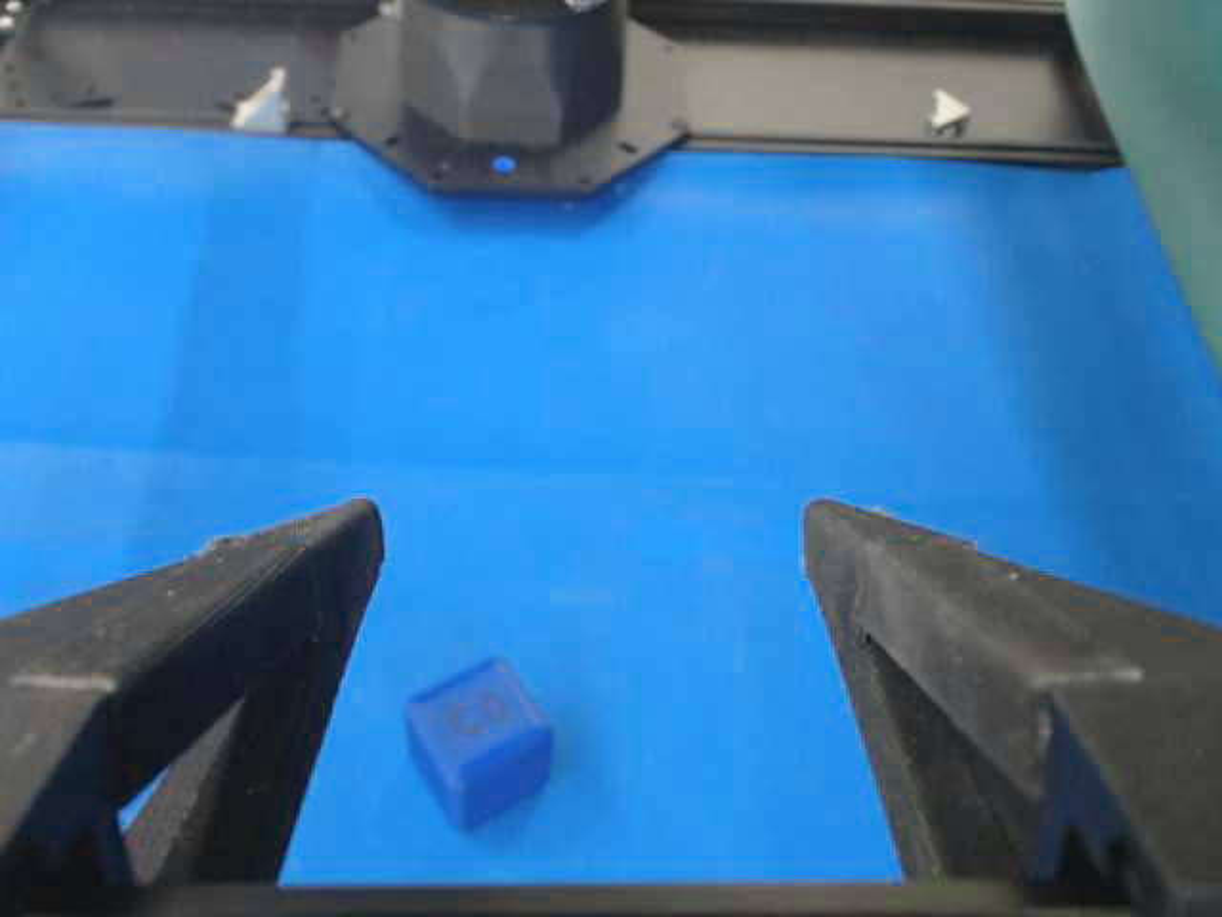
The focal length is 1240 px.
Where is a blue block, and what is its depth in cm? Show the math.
Location: (482, 736)
Edges: (448, 680), (514, 801)
Span in pixels = √((514 − 448)² + (801 − 680)²) = 138 px
Real span ≈ 4.9 cm
Depth = focal length × real span ÷ span in pixels = 1240 × 4.9 ÷ 138 = 44.0 cm
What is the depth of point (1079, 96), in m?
0.766
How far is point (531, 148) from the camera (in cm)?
66.7
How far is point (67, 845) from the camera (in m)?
0.085
